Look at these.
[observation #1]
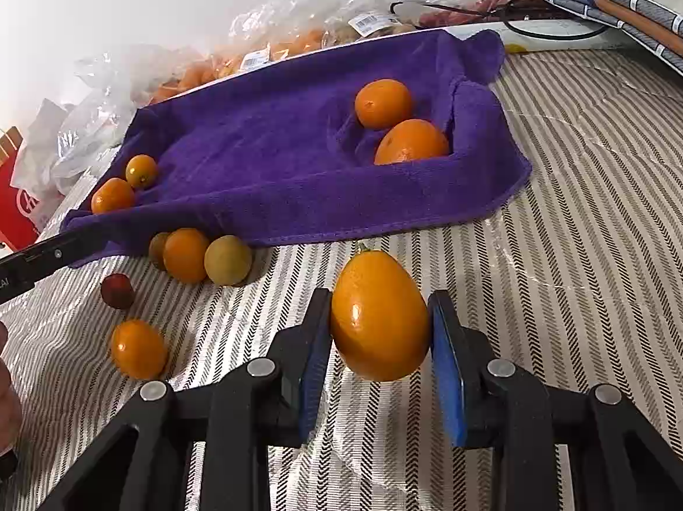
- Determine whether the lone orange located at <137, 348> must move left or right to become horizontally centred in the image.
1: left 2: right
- 2
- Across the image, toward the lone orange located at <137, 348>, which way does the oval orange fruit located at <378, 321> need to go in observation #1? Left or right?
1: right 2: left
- 2
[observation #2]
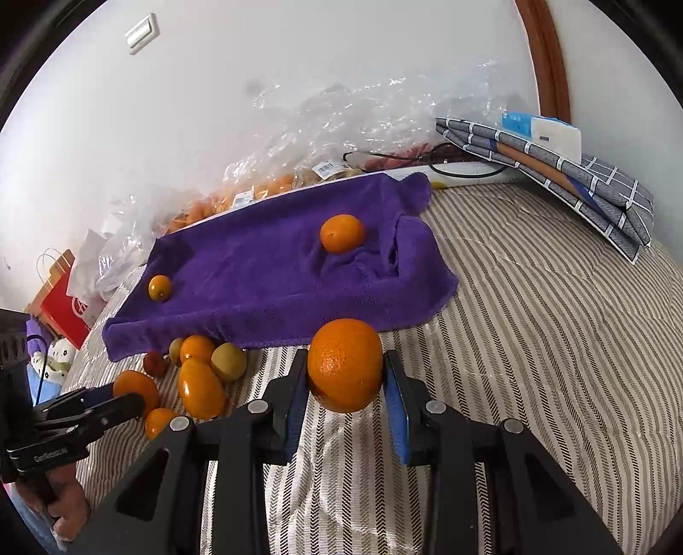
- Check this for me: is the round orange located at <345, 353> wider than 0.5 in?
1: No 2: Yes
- 2
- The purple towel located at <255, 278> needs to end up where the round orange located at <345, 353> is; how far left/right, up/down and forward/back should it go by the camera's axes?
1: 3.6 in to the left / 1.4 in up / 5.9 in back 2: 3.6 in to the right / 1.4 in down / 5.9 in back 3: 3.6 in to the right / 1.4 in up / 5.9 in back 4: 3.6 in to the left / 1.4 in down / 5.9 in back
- 2
